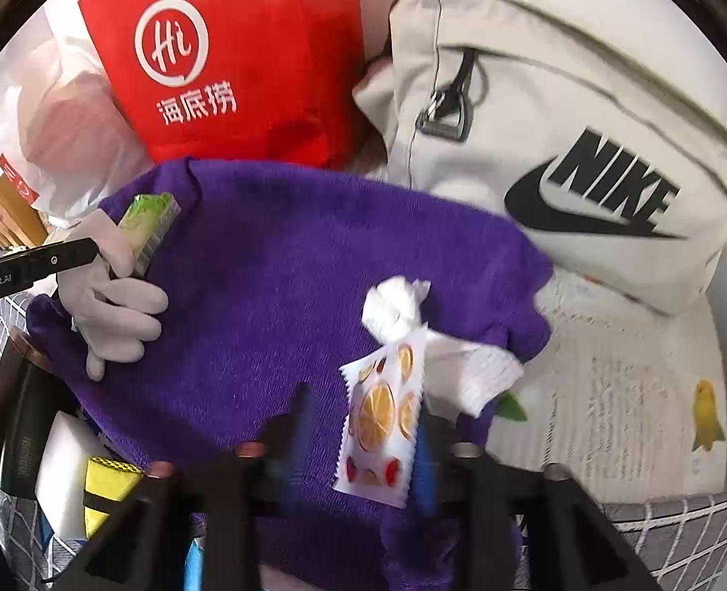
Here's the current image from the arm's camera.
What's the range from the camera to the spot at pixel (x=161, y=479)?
I'd say 57mm.

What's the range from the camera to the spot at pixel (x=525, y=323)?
I'd say 130mm.

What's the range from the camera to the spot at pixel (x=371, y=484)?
I'd say 107mm.

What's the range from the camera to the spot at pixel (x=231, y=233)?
I'd say 219mm.

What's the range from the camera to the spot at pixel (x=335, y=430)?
I'd say 141mm.

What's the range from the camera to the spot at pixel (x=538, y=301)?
I'd say 175mm.

